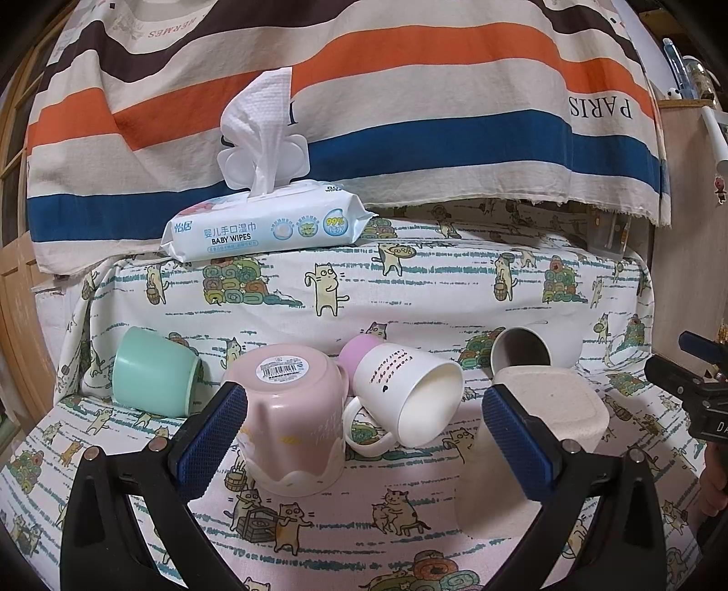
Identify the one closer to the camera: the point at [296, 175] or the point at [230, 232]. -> The point at [230, 232]
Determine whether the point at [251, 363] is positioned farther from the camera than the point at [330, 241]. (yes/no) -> No
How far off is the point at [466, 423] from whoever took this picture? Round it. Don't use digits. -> Twenty-four centimetres
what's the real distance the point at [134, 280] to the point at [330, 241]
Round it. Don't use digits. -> Twenty-four centimetres
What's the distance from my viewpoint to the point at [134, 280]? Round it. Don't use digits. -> Twenty-five centimetres
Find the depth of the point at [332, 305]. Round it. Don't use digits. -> Twenty-seven centimetres
